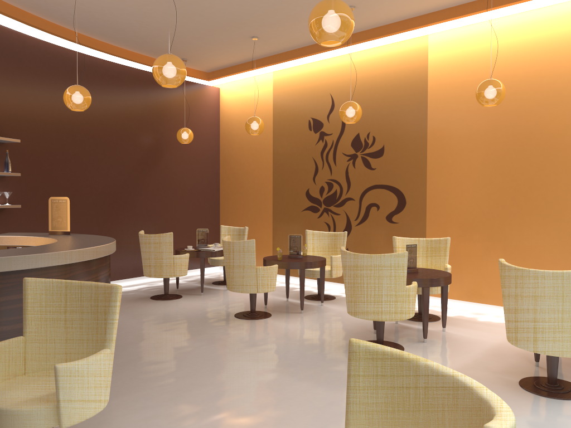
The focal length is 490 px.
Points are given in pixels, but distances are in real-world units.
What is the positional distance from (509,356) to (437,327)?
3.75 feet

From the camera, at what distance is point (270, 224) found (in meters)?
9.31

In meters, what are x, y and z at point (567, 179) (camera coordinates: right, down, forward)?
(3.39, -0.42, 5.95)

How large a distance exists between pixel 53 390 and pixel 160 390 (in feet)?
4.29

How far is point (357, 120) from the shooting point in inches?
253

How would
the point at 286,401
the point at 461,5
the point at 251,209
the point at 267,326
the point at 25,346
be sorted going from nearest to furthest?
1. the point at 25,346
2. the point at 286,401
3. the point at 267,326
4. the point at 461,5
5. the point at 251,209

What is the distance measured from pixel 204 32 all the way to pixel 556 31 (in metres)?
4.74

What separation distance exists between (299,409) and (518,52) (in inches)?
208

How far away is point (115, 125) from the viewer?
838cm

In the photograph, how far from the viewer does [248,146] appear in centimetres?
967

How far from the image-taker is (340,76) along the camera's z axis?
26.8 ft

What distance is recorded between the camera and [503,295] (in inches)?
157

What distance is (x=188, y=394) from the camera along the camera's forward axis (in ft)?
12.4

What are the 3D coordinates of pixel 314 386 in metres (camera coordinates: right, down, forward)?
(0.23, 1.38, 3.95)

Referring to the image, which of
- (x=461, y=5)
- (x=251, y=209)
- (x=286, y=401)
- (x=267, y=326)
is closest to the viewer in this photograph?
(x=286, y=401)

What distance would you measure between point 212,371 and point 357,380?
2.88 metres

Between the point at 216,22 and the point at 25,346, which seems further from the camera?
the point at 216,22

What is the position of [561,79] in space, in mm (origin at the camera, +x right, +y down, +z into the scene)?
(3333, -1624, 5965)

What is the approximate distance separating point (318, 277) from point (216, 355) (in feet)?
9.19

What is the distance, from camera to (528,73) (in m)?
6.22

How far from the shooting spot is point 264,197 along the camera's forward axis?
9416 millimetres

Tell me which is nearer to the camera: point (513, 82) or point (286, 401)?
point (286, 401)
